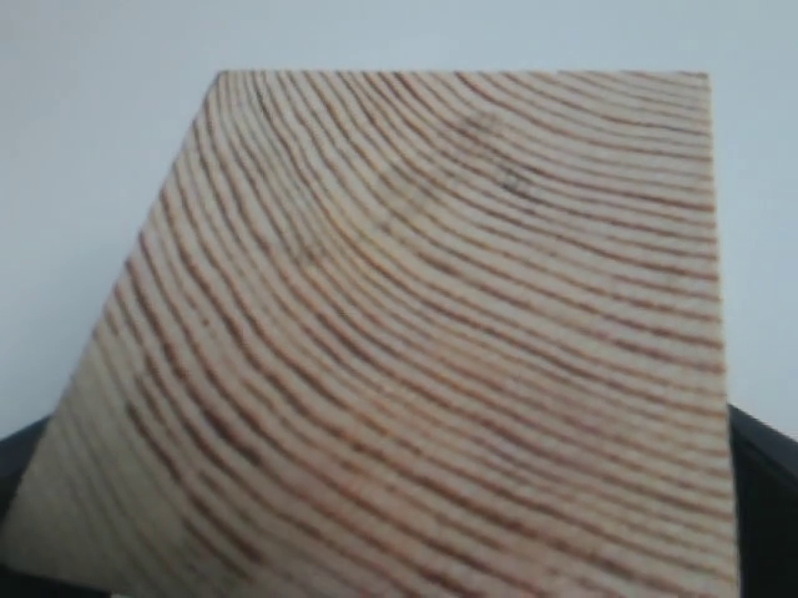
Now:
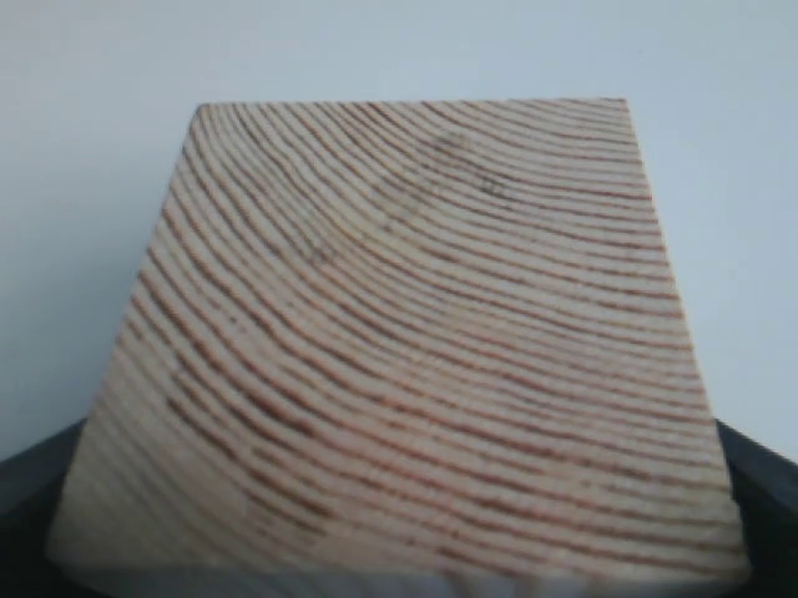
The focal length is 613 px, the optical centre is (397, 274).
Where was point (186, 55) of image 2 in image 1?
[19, 149]
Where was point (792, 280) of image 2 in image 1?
[760, 129]
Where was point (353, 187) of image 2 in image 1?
moved
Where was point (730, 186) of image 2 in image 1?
[648, 55]
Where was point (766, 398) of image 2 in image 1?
[778, 275]
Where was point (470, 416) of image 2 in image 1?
moved
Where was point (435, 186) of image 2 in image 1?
moved
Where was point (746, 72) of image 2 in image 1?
out of view
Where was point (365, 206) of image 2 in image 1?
moved
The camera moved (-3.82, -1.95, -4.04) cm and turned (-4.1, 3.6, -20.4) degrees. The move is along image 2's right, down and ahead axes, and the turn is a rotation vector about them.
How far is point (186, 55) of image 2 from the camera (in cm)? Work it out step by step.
Match in image 1: (19, 149)
Lens distortion: small
With the camera's turn undone = (19, 149) rotated by (4.1, -3.6, 20.4) degrees = (35, -43)
Parallax in x = 35 − 186 = -151 px
Pixels from centre = 35 − 397 = -362 px
Depth = (focal length × move right − pixels from centre × move ahead) ÷ parallax = (613 × (-3.82) − (-362) × (-4.04)) ÷ (-151) = (-2341.66 − 1462.48) ÷ (-151) = -3804.14 ÷ (-151) = 25.2 cm
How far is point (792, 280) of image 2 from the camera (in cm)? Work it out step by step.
Match in image 1: (760, 129)
Lens distortion: small
With the camera's turn undone = (760, 129) rotated by (4.1, -3.6, 20.4) degrees = (748, 216)
Parallax in y = 216 − 280 = -64 px
Pixels from centre = 216 − 274 = -58 px
Depth = (focal length × move down − pixels from centre × move ahead) ÷ parallax = (613 × (-1.95) − (-58) × (-4.04)) ÷ (-64) = (-1195.35 − 234.32) ÷ (-64) = -1429.67 ÷ (-64) = 22.3 cm
